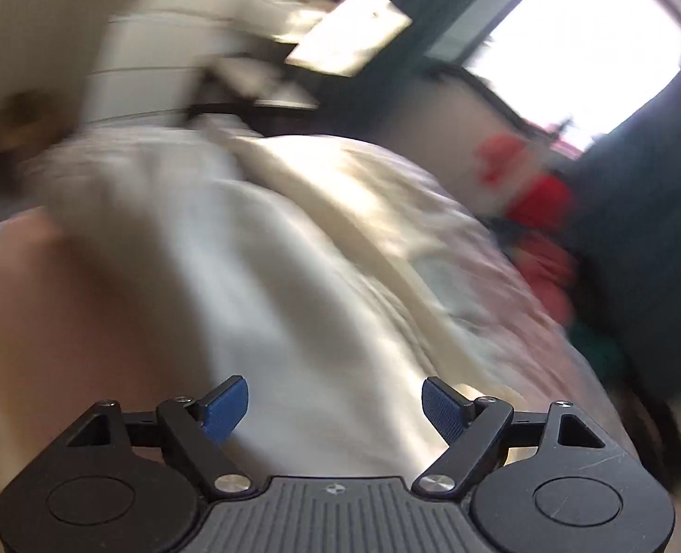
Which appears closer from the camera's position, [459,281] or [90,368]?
[90,368]

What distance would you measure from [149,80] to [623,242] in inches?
81.20

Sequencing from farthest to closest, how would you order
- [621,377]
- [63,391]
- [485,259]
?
[621,377] → [485,259] → [63,391]

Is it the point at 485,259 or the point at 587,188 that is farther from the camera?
the point at 587,188

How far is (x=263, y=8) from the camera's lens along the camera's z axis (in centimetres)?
94.3

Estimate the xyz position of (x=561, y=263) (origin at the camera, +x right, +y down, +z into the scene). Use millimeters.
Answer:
(953, -70, 1301)

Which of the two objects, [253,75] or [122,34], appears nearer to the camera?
[122,34]

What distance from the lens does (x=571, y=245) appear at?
1412mm

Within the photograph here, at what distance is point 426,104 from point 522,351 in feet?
4.957

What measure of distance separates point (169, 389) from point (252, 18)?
50.20 inches

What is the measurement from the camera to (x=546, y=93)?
4.508 ft

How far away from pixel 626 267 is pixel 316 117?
180.0cm

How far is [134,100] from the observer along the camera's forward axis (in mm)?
883

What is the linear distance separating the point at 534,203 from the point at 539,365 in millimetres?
935

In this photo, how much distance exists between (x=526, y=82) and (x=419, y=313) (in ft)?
5.627

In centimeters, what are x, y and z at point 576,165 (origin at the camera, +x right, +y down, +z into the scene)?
(108.0, -52.6, 128.4)

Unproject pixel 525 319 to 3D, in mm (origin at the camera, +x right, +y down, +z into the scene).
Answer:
(334, 74, 569)

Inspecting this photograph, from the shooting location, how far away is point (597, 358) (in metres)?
1.075

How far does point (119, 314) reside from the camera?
0.183 metres

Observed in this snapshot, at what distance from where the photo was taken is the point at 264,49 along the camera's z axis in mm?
1590

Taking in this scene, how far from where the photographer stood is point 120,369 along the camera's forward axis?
16.4cm

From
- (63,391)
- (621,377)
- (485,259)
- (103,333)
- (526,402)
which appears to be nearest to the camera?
(63,391)

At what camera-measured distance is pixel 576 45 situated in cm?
117.8
